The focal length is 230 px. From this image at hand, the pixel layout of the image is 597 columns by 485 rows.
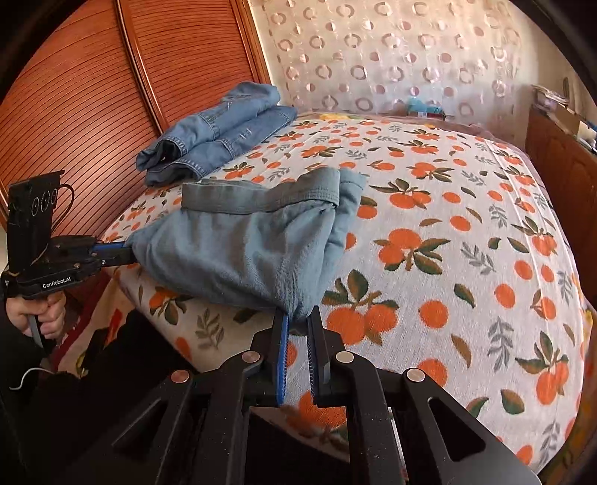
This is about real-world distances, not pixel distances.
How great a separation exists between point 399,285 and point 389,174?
153mm

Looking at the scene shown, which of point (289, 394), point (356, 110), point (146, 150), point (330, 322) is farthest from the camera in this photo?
point (356, 110)

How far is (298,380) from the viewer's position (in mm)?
121

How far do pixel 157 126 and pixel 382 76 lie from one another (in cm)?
175.1

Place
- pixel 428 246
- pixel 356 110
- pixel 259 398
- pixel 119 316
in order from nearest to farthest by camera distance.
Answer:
pixel 259 398 → pixel 428 246 → pixel 119 316 → pixel 356 110

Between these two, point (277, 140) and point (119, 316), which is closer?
point (277, 140)

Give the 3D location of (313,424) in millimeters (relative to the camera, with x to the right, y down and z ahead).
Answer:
(10, 93, 102)

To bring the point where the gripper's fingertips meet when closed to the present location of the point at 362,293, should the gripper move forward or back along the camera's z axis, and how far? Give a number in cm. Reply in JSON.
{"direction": "forward", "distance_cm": 2.1}

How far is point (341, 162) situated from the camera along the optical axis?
281 mm

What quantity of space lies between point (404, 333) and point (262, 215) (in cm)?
13.0

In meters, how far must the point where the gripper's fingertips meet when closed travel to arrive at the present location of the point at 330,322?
0.024

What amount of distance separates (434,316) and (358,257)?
0.238 ft

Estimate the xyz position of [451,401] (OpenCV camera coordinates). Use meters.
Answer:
(0.050, 0.047, 0.050)

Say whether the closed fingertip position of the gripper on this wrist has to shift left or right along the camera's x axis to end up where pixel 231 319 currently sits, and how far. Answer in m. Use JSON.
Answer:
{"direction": "left", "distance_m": 0.048}

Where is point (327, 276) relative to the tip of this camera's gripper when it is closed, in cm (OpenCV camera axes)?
(2.1, -2.2, 3.1)

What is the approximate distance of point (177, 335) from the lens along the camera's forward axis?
157mm

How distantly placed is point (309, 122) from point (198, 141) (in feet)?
0.787

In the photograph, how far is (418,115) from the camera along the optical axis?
4.474ft

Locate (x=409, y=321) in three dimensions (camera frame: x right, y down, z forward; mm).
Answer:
(72, 42, 131)

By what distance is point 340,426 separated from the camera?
9.8 centimetres

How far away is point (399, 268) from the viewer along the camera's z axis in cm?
15.7

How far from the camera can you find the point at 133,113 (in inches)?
23.04

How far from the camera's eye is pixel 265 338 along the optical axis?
0.094m

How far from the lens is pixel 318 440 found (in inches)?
3.85

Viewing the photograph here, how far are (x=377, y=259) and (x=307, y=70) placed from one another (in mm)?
2221

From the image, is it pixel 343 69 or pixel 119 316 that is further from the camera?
pixel 343 69

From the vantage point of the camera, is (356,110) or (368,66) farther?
(356,110)
